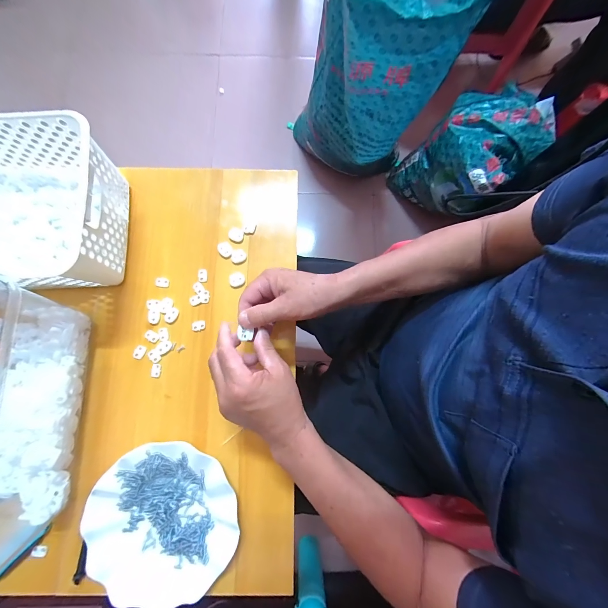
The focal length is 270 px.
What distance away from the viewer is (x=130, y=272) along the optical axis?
0.408 meters

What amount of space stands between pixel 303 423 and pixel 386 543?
141 mm

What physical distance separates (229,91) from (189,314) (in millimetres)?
1176

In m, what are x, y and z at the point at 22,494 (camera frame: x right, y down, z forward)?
(-0.361, 0.244, 0.345)

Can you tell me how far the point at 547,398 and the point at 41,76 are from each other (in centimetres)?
181.3

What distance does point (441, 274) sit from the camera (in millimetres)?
349

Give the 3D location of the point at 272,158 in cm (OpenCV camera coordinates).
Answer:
(-15.4, -71.7, 132.0)

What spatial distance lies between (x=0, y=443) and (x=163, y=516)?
0.230m

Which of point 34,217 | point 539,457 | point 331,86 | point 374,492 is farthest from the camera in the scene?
point 331,86

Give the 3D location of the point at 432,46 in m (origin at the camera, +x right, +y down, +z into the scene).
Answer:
(0.227, -0.455, 0.475)

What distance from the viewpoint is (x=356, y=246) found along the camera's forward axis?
3.980 feet

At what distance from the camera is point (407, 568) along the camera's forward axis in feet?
0.864

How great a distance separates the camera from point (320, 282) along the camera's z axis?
31.9 cm

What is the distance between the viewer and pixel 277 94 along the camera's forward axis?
1120 mm

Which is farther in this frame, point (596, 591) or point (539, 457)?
point (539, 457)

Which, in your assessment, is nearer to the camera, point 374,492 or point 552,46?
point 374,492

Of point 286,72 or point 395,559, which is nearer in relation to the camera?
point 395,559

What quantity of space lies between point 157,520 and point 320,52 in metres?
0.995

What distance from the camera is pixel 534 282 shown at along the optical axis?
23.1 centimetres

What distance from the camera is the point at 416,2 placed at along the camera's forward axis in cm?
41.7

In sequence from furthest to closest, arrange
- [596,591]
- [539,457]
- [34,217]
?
[34,217] > [539,457] > [596,591]

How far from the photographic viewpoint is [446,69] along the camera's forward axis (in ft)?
1.736

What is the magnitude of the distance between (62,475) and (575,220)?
1.995 feet
